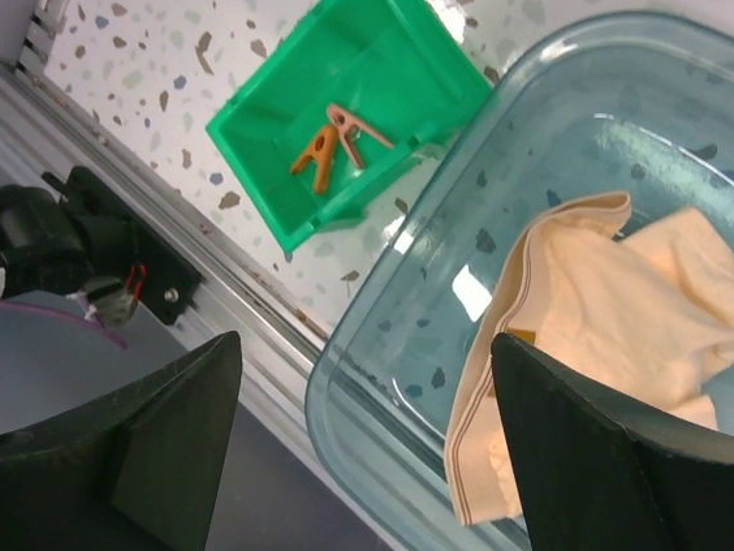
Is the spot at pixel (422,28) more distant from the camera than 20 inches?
no
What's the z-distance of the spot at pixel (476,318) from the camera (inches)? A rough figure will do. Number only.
16
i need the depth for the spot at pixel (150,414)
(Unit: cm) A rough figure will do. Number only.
9
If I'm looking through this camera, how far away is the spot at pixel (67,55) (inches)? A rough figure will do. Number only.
22
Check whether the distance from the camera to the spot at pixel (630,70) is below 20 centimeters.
no
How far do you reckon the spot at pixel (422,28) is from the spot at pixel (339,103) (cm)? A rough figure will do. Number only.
10
